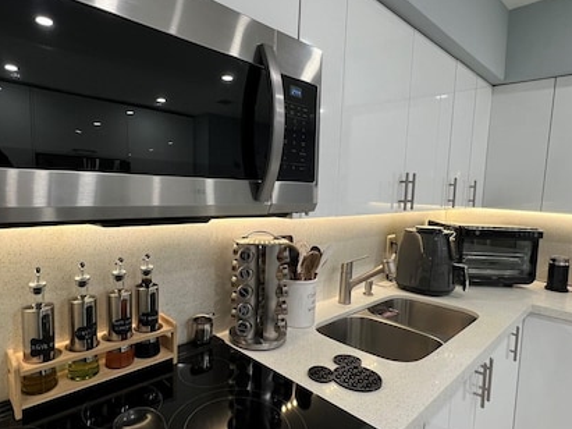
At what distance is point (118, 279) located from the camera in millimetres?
847

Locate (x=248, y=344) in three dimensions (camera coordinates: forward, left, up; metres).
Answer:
(1.10, 0.12, -0.39)

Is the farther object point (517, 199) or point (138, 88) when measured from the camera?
point (517, 199)

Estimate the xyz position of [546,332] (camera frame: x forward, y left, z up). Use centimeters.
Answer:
(181, -119, -55)

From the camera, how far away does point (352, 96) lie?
1170mm

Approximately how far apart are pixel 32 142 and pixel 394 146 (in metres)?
1.23

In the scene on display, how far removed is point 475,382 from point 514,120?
1.69 m

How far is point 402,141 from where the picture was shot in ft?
4.87

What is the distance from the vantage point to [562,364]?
5.88 ft

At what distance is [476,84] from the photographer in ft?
7.17

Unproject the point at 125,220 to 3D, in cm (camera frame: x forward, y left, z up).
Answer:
(62, 29, -1)

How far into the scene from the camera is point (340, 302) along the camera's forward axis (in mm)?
1604

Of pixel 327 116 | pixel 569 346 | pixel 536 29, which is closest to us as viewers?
pixel 327 116

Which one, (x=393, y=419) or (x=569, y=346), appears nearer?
(x=393, y=419)

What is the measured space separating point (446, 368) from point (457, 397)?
109 mm

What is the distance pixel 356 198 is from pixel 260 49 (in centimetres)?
65

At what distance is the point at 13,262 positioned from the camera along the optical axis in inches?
29.1

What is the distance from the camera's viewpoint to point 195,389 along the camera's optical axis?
881 millimetres

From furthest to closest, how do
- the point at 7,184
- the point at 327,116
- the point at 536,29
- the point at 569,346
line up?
1. the point at 536,29
2. the point at 569,346
3. the point at 327,116
4. the point at 7,184

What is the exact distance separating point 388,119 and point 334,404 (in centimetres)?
98

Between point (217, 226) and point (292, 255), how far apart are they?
0.87ft

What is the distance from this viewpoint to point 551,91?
220cm
